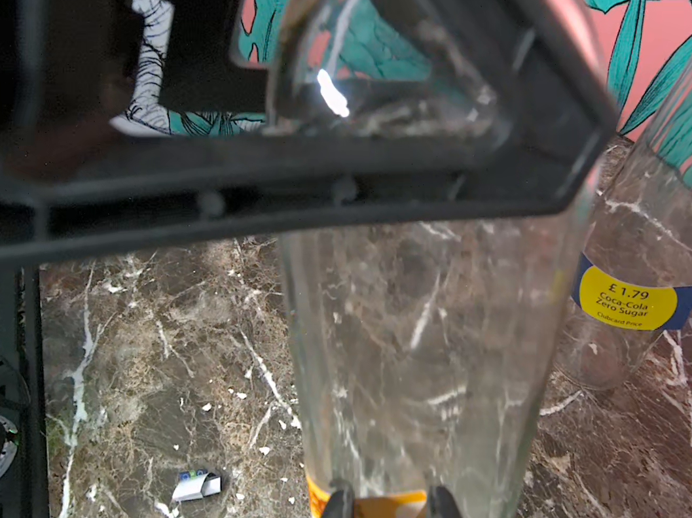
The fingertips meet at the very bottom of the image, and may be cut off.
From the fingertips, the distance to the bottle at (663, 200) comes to 0.228 m.
